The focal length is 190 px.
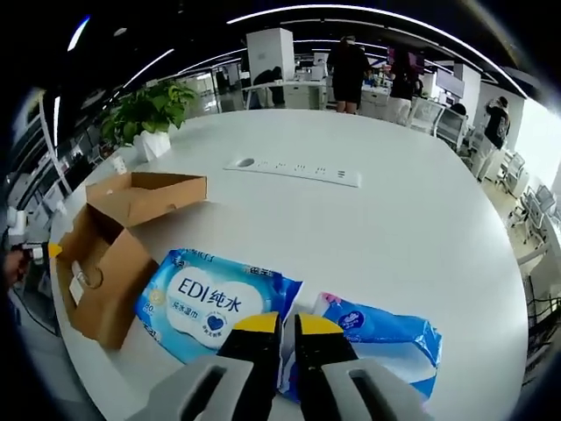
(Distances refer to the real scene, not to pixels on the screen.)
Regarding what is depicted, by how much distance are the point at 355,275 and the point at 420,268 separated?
0.341 ft

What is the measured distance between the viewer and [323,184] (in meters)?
0.35

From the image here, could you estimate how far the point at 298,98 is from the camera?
2.54 m

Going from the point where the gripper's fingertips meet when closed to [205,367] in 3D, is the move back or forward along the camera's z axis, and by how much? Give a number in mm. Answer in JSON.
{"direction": "back", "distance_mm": 81}

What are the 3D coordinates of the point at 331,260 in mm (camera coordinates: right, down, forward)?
(58, 46, 234)

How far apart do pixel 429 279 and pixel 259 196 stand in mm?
311

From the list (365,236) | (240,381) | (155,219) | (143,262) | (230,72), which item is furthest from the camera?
(230,72)

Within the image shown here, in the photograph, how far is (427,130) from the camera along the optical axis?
157.1 cm

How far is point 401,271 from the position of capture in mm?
212

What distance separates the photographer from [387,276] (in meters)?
0.21

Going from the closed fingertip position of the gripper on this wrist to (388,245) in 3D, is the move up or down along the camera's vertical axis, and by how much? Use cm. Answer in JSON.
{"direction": "up", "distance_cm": 2.7}

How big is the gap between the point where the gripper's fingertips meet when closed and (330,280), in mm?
98

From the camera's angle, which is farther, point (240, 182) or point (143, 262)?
point (240, 182)

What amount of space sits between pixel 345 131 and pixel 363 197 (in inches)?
14.97

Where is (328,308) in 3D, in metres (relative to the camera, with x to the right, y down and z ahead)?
(0.034, 0.069, 0.141)

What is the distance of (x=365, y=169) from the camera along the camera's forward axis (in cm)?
38.2

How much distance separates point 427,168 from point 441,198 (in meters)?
0.14

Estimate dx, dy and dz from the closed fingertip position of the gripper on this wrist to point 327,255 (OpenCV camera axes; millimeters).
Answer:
(42, -16, 113)

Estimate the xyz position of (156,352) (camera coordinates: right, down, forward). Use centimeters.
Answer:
(-16.5, 15.9, 14.8)

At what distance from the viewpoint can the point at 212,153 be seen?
50.2cm

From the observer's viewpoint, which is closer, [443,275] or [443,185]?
[443,275]

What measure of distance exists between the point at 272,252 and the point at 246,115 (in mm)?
841

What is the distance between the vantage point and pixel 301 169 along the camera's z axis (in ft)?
1.27

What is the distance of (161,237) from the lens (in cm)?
28.0

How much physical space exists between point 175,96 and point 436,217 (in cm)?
80.8

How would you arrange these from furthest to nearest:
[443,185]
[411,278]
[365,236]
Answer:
[443,185]
[365,236]
[411,278]

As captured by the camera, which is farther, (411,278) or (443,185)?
(443,185)
